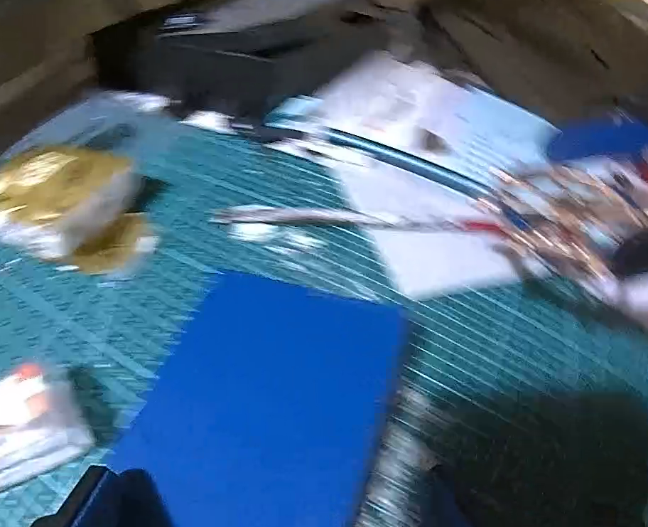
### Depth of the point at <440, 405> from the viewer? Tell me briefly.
Somewhere near 140 mm.

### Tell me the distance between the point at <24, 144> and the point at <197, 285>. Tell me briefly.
I get 183 mm.

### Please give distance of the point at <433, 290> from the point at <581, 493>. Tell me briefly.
~98 mm

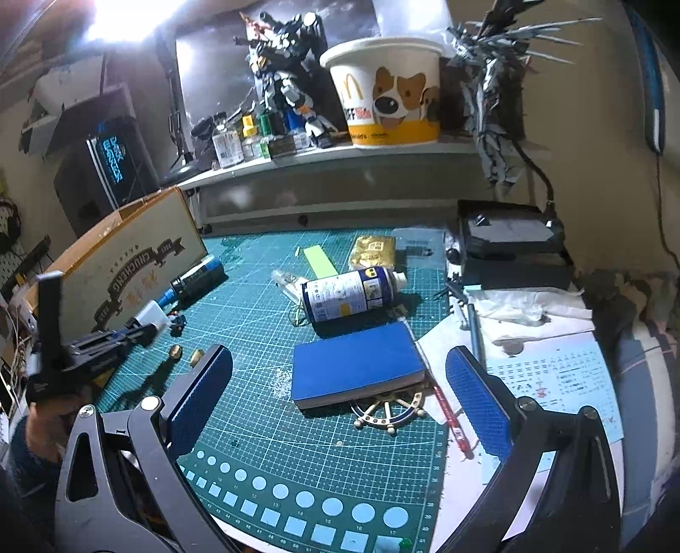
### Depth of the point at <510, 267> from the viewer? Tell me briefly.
Somewhere near 244 mm.

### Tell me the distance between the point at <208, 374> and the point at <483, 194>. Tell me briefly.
I get 485 mm.

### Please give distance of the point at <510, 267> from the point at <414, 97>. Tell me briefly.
~228 mm

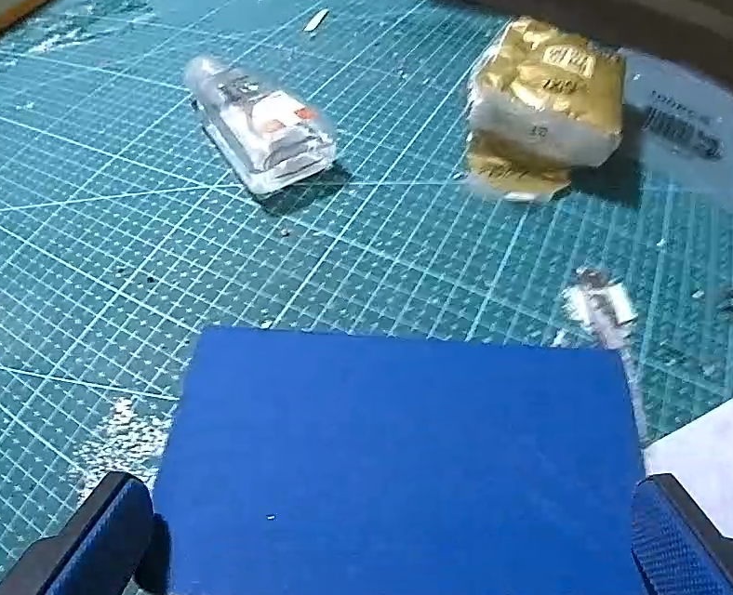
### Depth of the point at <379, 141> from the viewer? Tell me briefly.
Somewhere near 210 mm.

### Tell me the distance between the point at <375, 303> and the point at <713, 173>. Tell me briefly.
I get 160 mm.

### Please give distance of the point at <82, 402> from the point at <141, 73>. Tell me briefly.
~172 mm

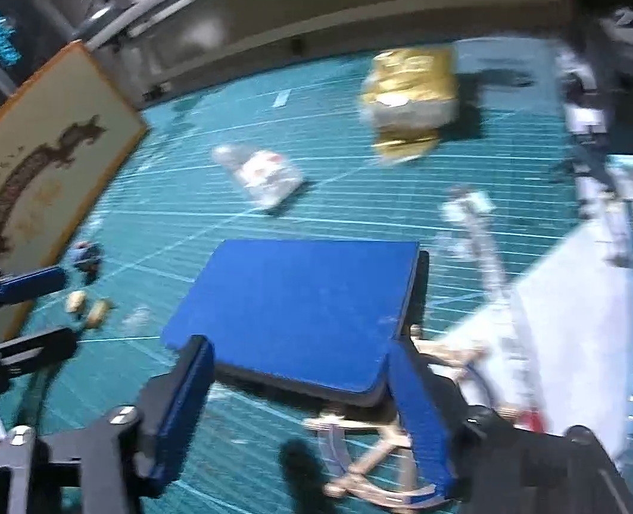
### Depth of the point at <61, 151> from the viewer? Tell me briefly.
Somewhere near 313 mm.

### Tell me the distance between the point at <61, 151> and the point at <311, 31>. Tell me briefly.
I get 304 mm.

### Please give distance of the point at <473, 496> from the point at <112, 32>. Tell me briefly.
~533 mm

